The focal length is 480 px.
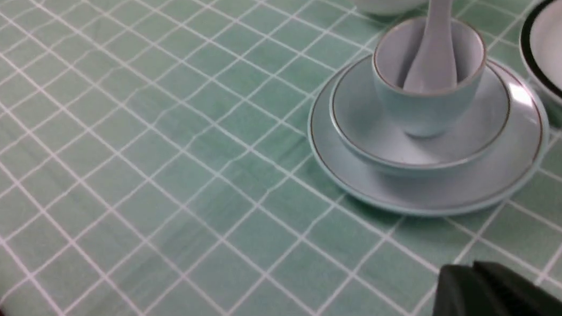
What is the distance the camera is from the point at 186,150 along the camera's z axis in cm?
43.4

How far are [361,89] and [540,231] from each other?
17.1 centimetres

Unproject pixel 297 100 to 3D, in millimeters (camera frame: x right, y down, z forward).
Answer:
(15, -54, 450)

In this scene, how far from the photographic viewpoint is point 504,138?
0.374 metres

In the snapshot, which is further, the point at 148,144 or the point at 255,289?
the point at 148,144

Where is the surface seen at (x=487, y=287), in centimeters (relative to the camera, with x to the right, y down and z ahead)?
(4.0, 2.5, 9.3)

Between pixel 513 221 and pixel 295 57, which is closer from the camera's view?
pixel 513 221

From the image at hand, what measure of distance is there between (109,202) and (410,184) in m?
0.248

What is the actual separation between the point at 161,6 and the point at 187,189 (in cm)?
26.7

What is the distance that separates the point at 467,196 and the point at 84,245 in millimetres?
296

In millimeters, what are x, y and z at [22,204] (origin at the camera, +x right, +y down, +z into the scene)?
(-223, 41, 425)

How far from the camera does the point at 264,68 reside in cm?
48.3

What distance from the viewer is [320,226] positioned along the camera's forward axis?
0.366 metres

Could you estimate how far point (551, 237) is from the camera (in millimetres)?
333

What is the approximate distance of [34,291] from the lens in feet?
1.222

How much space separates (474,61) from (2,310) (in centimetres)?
38.7

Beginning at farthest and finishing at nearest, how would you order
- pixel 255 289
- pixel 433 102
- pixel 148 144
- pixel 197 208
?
pixel 148 144
pixel 197 208
pixel 255 289
pixel 433 102

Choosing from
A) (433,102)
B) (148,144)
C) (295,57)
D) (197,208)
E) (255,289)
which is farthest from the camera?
(295,57)

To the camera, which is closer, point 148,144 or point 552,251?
point 552,251

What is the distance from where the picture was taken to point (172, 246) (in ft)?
1.235

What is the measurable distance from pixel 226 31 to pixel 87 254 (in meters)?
0.272

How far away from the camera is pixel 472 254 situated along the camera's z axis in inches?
13.16

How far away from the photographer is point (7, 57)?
1.839 ft
